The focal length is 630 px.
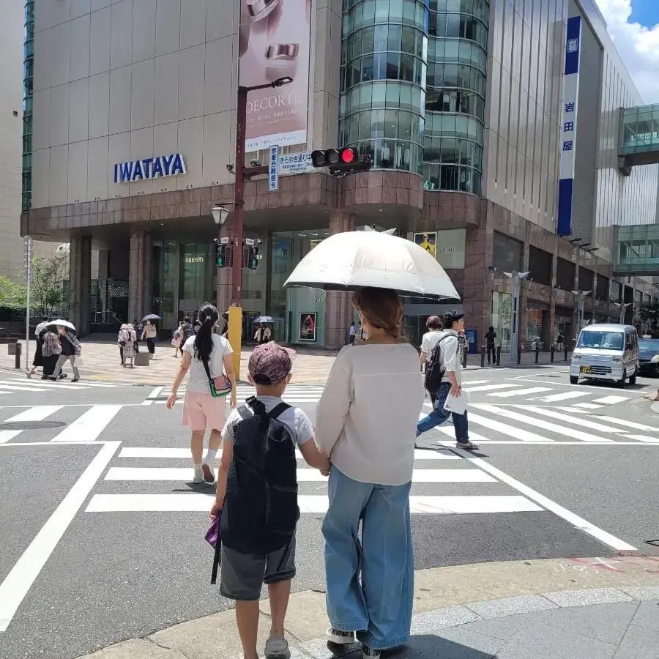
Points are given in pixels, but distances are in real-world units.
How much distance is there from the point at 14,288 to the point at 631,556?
5313cm

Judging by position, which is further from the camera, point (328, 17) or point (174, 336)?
point (328, 17)

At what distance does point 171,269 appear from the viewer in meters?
53.0

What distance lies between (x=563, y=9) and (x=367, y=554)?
60646mm

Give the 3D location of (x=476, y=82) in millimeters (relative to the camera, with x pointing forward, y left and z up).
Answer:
(38781, -8989, 15132)

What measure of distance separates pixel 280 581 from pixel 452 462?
5320mm

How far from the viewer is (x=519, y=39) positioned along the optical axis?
44.1 metres

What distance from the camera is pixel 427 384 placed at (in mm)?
8508

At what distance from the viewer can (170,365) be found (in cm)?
2419

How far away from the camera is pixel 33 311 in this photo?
49656 millimetres

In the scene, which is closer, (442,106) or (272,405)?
(272,405)

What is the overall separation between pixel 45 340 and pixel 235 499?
56.1 feet

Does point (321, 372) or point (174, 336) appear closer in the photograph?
point (321, 372)

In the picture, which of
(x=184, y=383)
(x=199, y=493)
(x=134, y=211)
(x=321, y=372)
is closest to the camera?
(x=199, y=493)

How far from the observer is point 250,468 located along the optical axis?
2900 millimetres

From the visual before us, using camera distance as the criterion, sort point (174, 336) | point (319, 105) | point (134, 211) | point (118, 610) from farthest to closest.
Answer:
point (134, 211) > point (319, 105) > point (174, 336) > point (118, 610)

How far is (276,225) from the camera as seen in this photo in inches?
1657

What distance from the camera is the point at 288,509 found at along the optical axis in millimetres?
2961

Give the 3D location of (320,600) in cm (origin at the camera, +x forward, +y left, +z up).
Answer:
(393, 6, -168)

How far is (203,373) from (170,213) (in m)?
35.9

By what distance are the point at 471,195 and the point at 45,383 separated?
28.2m

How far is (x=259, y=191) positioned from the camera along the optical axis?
120ft

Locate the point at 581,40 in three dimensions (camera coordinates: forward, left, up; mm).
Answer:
(55938, -22278, 25512)
